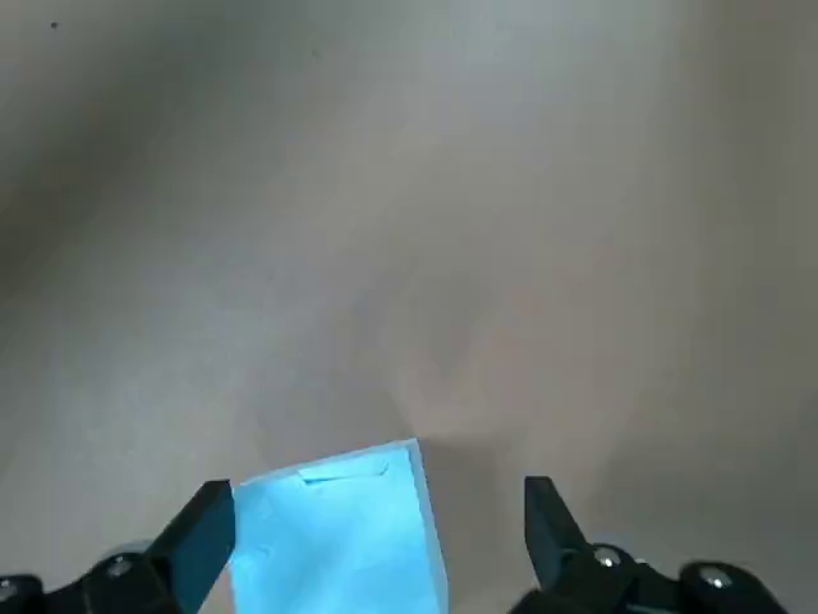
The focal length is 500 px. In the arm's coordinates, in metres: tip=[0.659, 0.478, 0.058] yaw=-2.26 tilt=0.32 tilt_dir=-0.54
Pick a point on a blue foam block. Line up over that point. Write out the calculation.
Blue foam block: at (336, 536)
Spot straight below the gripper: (383, 482)
Gap right in the image: about -0.013 m
Gap up in the image: about -0.014 m
Image right, in the arm's axes = (cos(yaw), sin(yaw)) = (cos(-2.26), sin(-2.26)) = (-0.636, -0.772)
Image up, in the arm's axes = (-sin(yaw), cos(yaw)) = (0.772, -0.636)
Move = gap right * image right + gap up * image up = -0.013 * (-0.636, -0.772) + (-0.014) * (0.772, -0.636) = (-0.003, 0.019) m
Target = tip + move = (0.659, 0.478) + (-0.003, 0.019) = (0.656, 0.497) m
Distance to move = sqrt((-0.003)^2 + 0.019^2) = 0.019 m
Lined up before moving (within 0.02 m)? 0.019 < 0.02, so yes
